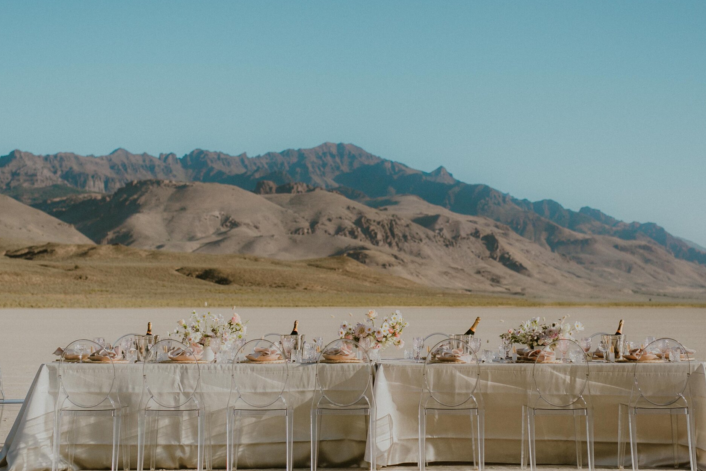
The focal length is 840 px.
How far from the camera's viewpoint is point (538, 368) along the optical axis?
7.49 metres

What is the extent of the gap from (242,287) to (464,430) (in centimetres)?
7198

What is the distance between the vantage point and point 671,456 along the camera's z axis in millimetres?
7604

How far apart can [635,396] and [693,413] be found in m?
0.53

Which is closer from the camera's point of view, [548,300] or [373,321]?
[373,321]

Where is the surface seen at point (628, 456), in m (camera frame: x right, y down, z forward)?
(2.50, 2.00, 7.64)

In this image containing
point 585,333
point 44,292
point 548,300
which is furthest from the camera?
point 548,300

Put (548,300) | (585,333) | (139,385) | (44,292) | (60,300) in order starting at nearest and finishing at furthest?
1. (139,385)
2. (585,333)
3. (60,300)
4. (44,292)
5. (548,300)

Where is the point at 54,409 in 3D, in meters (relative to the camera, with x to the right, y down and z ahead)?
(-2.57, 1.50, 7.33)

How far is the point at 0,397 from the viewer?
787 cm

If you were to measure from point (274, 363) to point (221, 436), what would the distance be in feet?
2.64

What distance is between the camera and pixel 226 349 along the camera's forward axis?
7750 millimetres

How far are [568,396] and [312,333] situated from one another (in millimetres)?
19664

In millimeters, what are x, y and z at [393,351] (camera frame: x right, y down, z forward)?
(1019, 2879, 20916)

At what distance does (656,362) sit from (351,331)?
2750mm

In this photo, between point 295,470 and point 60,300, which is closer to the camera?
point 295,470

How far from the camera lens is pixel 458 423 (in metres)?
7.70

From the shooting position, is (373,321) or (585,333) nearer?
(373,321)

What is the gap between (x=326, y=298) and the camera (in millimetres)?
64709

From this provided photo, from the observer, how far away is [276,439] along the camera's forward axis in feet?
24.9

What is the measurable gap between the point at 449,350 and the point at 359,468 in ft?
4.39

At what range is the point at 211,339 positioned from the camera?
25.2 ft

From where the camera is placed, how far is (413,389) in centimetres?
755
